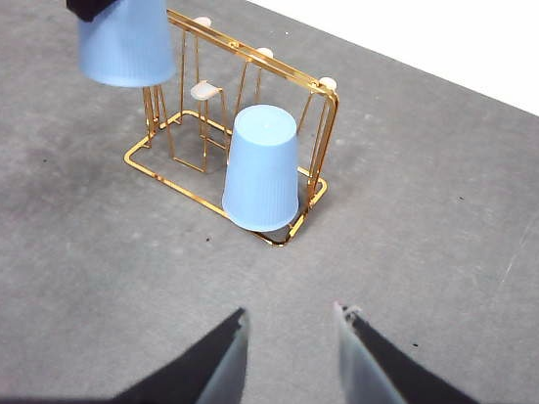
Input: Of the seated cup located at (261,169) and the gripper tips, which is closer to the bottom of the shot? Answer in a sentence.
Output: The gripper tips are nearer the bottom of the shot than the seated cup located at (261,169).
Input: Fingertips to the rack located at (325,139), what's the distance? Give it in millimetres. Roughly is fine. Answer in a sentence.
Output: The straight-line distance between the gripper tips and the rack located at (325,139) is 327 mm.
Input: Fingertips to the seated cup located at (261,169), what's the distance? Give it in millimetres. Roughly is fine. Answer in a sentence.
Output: The straight-line distance between the gripper tips and the seated cup located at (261,169) is 275 mm.
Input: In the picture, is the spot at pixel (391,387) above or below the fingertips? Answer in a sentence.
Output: In the picture, the spot at pixel (391,387) is below the fingertips.
